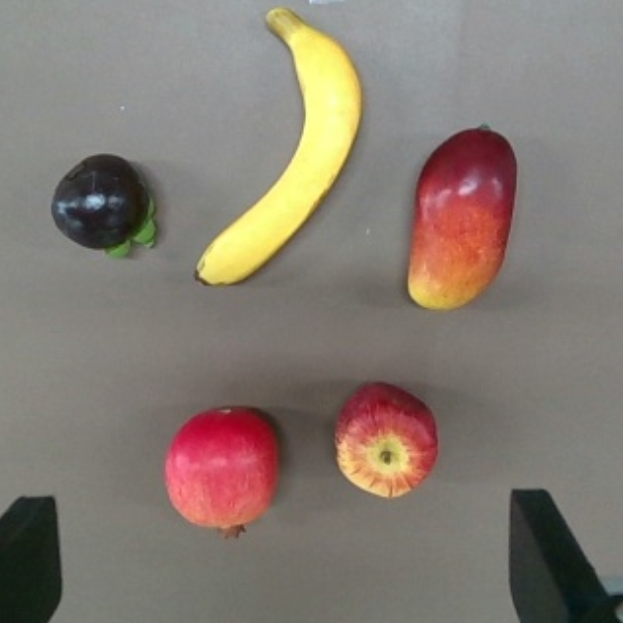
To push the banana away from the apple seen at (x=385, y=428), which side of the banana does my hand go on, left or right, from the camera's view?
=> right
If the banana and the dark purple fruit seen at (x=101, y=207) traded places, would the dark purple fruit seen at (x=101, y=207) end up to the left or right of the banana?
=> right
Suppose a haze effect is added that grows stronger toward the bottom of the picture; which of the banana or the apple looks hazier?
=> the apple
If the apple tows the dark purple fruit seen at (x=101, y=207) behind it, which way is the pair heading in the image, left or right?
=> right
